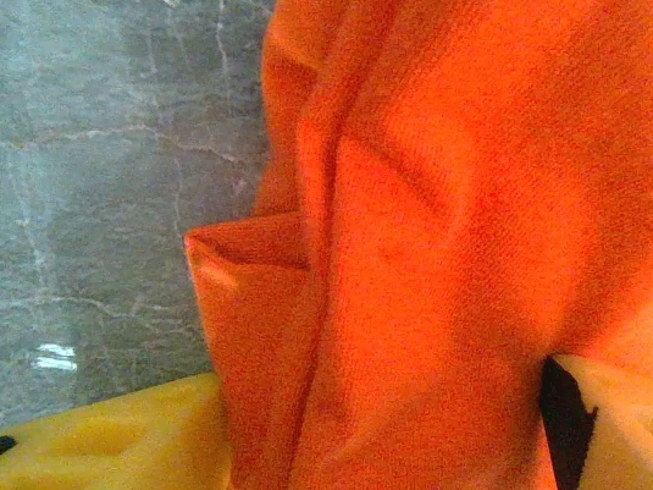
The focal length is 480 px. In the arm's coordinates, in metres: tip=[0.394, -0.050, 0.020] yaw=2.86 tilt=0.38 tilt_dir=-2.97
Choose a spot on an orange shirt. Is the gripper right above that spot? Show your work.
Orange shirt: pixel (524, 100)
Going straight down, the gripper lands at: (389, 380)
Error right in the picture: about 0.019 m
Error up in the picture: about 0.053 m
Picture right, in the arm's axes = (cos(yaw), sin(yaw)) = (cos(2.86), sin(2.86)) = (-0.961, 0.278)
Picture up, in the arm's axes = (-sin(yaw), cos(yaw)) = (-0.278, -0.961)
Move = error right * picture right + error up * picture up = 0.019 * (-0.961, 0.278) + 0.053 * (-0.278, -0.961) = (-0.033, -0.046) m
New position = tip + move = (0.394, -0.050) + (-0.033, -0.046) = (0.361, -0.096) m
Length of the move = sqrt((-0.033)^2 + (-0.046)^2) = 0.057 m
Lined up (within 0.02 m)? 0.057 >= 0.02, so no
